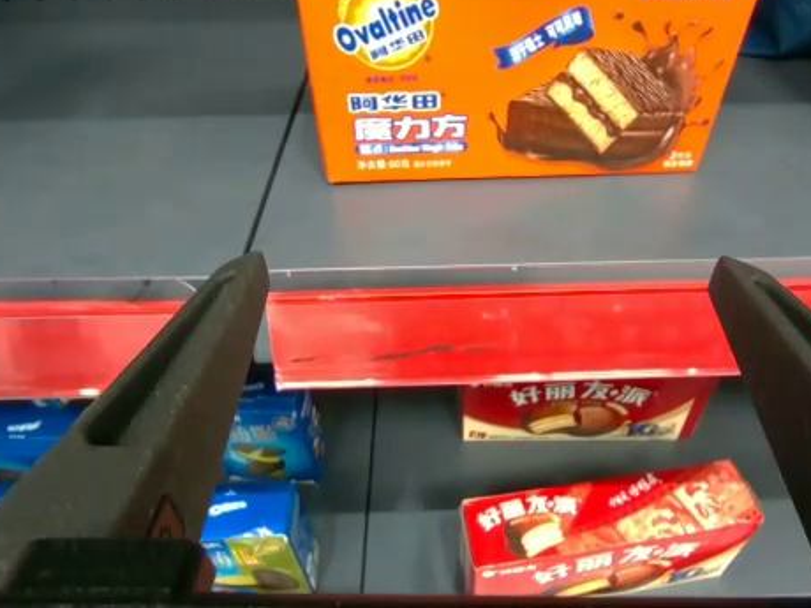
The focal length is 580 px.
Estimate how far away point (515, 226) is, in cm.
23.5
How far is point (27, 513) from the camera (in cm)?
6.4
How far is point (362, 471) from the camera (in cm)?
59.3
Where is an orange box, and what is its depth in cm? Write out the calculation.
Location: (526, 71)
Endpoints: (309, 79), (729, 79)
Apparent size = 729 - 309 = 420 px
Physical size: about 16.8 cm
Depth = focal length * physical size / apparent size = 580 * 16.8 / 420 = 23.2 cm
